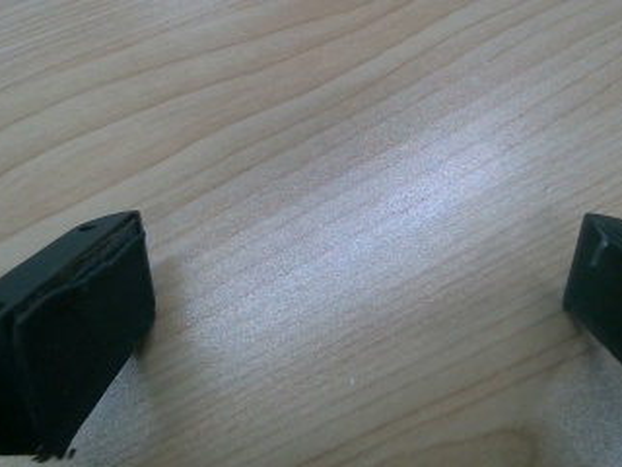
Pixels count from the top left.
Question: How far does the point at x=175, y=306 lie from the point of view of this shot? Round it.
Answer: roughly 0.10 m

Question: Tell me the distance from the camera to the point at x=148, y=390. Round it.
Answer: roughly 0.09 m

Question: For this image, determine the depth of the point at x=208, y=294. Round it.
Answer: roughly 0.10 m

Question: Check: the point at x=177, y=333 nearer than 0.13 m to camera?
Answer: yes

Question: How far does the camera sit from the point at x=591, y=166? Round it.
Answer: roughly 0.11 m

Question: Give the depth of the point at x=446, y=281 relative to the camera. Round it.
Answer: roughly 0.10 m

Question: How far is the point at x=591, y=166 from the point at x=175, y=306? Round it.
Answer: roughly 0.11 m

